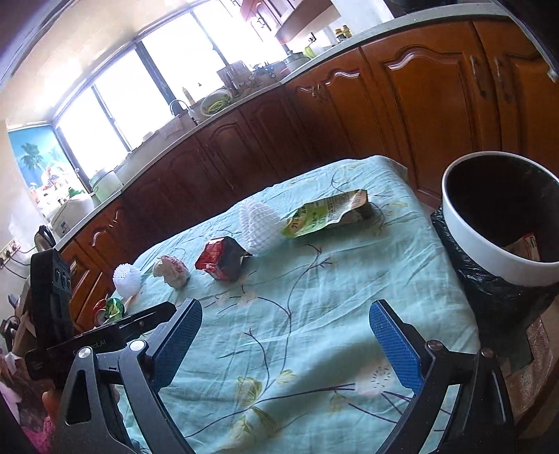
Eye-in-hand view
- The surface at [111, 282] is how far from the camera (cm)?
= 81.5
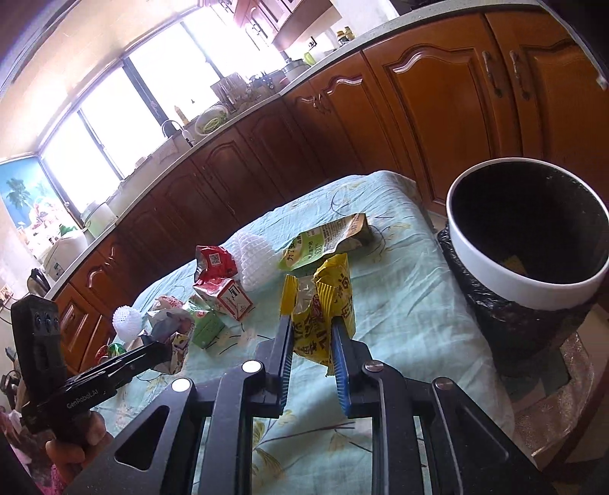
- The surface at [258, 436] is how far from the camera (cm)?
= 15.8
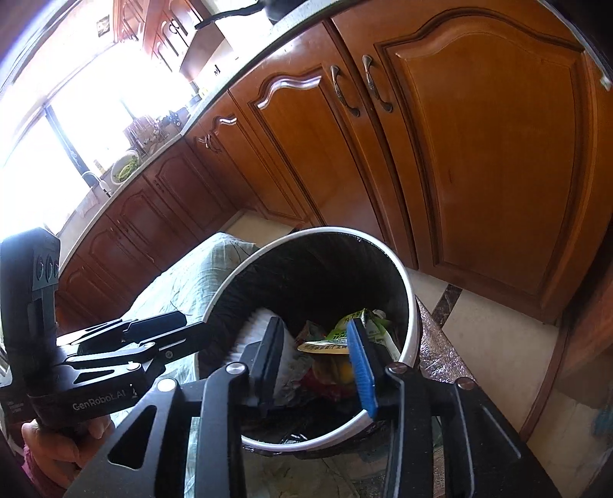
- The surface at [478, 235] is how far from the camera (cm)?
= 40.0
